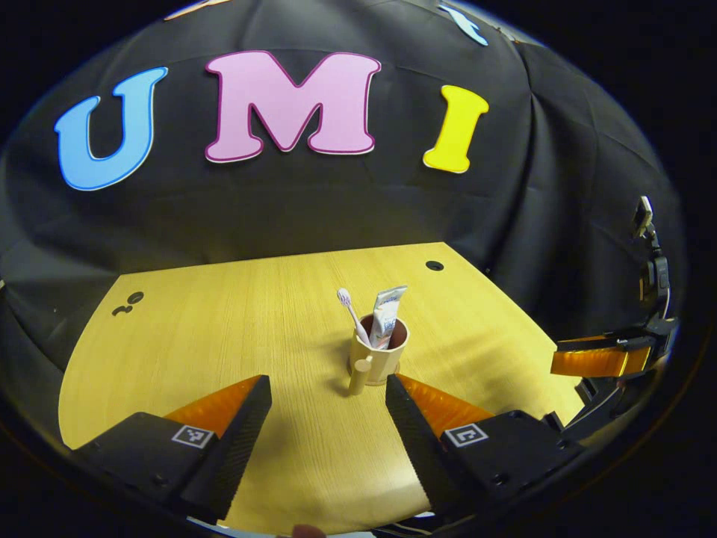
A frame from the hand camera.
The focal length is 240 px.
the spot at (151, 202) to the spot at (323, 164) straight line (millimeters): 418
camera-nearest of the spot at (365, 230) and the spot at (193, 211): spot at (193, 211)
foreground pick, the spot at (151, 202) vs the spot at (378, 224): spot at (151, 202)
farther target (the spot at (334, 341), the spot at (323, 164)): spot at (323, 164)
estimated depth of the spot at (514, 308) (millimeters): 528
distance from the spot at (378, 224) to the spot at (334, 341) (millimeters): 393
